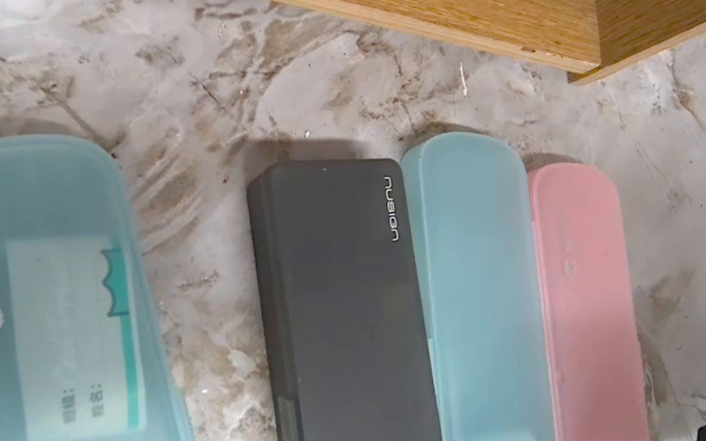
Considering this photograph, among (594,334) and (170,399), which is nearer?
(170,399)

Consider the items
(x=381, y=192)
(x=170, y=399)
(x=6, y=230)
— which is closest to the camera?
(x=6, y=230)

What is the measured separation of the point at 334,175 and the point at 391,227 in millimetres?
34

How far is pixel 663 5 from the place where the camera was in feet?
1.10

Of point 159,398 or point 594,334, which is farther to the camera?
point 594,334

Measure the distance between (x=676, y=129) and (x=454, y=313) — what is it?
26.3cm

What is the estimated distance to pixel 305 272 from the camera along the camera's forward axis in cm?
22.1

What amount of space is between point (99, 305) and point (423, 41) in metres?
0.22

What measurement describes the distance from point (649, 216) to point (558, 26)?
0.14m

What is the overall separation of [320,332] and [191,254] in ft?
0.20

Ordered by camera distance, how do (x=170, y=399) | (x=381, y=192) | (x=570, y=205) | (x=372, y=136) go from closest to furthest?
1. (x=170, y=399)
2. (x=381, y=192)
3. (x=372, y=136)
4. (x=570, y=205)

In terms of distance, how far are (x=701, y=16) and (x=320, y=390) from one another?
0.27 m

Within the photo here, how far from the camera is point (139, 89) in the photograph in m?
0.22

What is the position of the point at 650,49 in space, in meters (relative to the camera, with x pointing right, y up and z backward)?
(0.158, 0.086, -0.341)

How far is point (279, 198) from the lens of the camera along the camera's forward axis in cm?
22.1

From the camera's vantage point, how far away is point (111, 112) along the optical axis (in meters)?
0.21

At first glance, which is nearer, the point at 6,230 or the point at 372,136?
the point at 6,230

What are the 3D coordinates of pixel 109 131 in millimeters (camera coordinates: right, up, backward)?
(-99, 33, -211)

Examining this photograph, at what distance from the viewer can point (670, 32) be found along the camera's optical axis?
0.33 m

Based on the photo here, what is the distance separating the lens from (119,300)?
185mm

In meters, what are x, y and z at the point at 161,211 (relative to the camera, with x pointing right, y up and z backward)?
(-0.080, 0.003, -0.218)

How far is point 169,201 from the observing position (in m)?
0.22

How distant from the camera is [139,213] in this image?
213 mm
